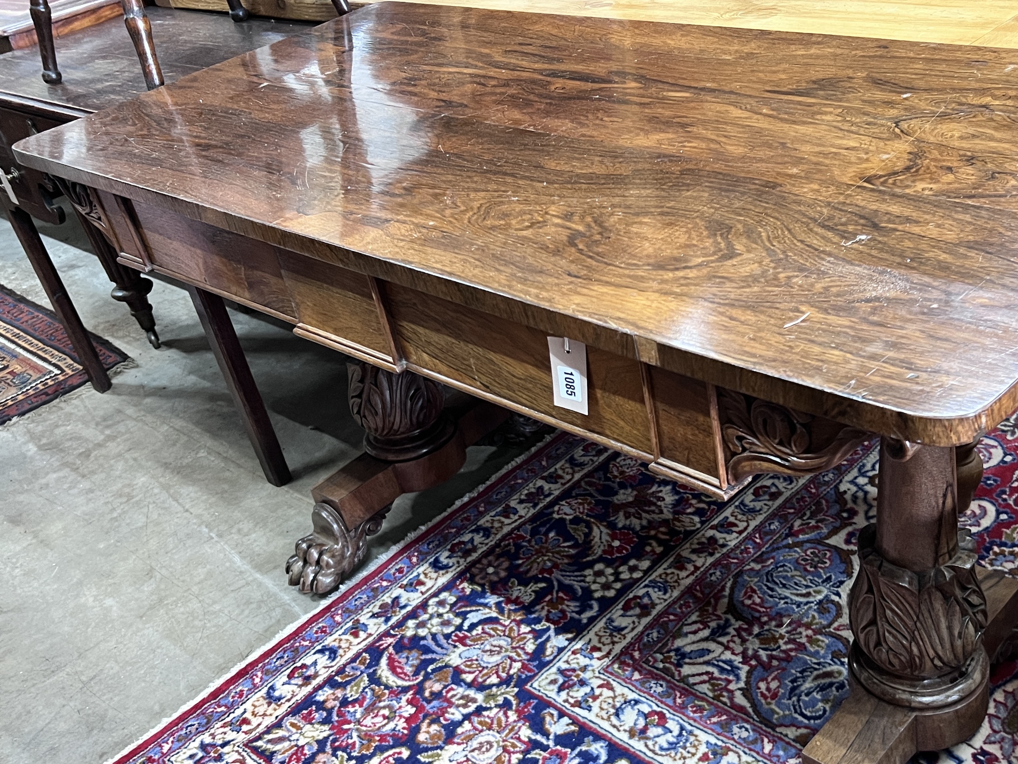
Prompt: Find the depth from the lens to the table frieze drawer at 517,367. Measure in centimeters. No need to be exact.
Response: Depth: 185 cm.

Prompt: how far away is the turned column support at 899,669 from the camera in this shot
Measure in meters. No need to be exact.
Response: 1.98 m from the camera.

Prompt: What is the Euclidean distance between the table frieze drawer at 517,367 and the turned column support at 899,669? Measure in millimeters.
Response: 612 mm

